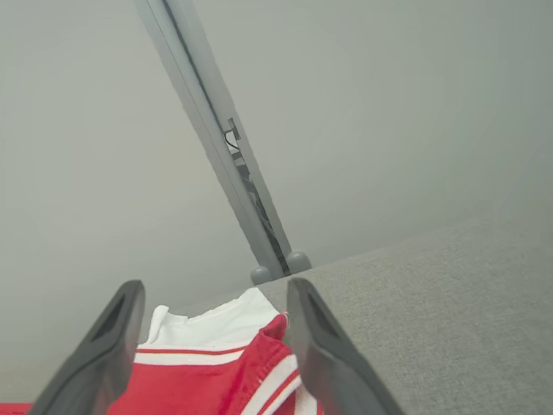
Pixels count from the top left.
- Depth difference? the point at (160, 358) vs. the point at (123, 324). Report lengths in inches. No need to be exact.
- 7 inches.
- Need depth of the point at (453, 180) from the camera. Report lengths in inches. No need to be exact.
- 25 inches.
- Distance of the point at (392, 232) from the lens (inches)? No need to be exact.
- 26 inches.
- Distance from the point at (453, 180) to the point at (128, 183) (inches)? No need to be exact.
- 21 inches.
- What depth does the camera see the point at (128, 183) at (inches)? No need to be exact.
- 24 inches.
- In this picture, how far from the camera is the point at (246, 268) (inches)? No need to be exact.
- 27 inches.
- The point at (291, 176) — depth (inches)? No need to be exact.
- 25 inches.
